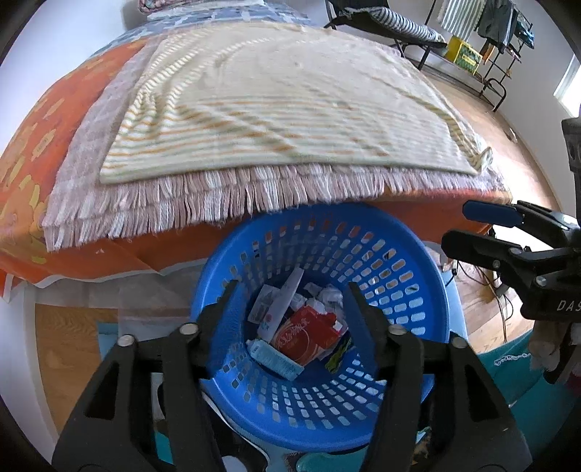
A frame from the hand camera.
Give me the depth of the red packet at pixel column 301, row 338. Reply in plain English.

Roughly 333 millimetres.

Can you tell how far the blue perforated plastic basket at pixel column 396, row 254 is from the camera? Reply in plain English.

It's about 247 millimetres away.

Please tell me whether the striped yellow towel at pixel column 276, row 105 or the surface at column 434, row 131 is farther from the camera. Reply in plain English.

Probably the surface at column 434, row 131.

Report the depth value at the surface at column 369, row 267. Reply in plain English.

Maybe 300 millimetres.

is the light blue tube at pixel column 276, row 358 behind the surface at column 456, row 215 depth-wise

Yes.

